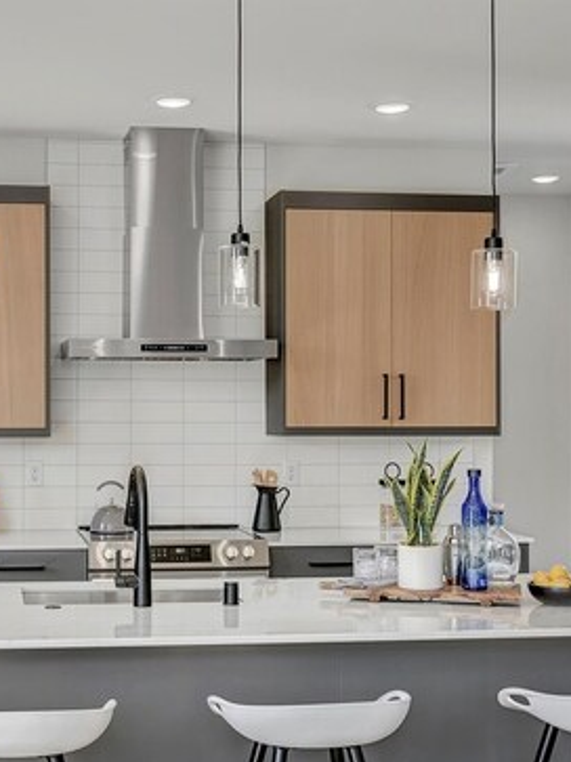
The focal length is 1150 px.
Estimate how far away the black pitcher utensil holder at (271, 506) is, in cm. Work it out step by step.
Opposite edges: (270, 468), (270, 535)
True size ~ 29.3 cm
Size in the image = 535 - 468 = 67 px
Depth = focal length * true size / size in the image = 1150 * 29.3 / 67 = 502.9 cm
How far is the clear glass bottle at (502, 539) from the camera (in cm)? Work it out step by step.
Opposite edges: (501, 504), (503, 585)
True size ~ 22.4 cm
Size in the image = sqrt((503 - 501)**2 + (585 - 504)**2) = 81 px
Depth = focal length * true size / size in the image = 1150 * 22.4 / 81 = 318.0 cm
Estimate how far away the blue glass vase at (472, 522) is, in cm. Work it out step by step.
Opposite edges: (474, 469), (474, 591)
True size ~ 33.2 cm
Size in the image = 591 - 469 = 122 px
Depth = focal length * true size / size in the image = 1150 * 33.2 / 122 = 313.0 cm
